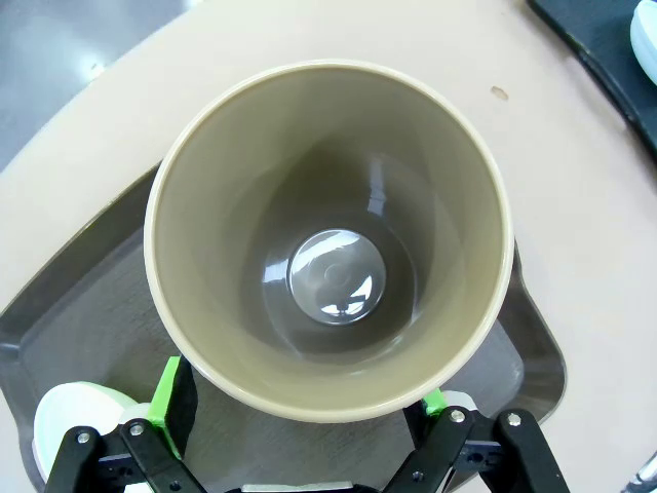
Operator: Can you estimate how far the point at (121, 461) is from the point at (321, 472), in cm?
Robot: roughly 18.0cm
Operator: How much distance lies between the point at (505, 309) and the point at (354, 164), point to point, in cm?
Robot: Around 16.3cm, point to point.
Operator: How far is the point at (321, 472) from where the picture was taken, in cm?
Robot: The depth is 22.5cm.
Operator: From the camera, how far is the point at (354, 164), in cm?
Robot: Maybe 13.2cm.
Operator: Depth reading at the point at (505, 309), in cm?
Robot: The point at (505, 309) sits about 22.8cm away.
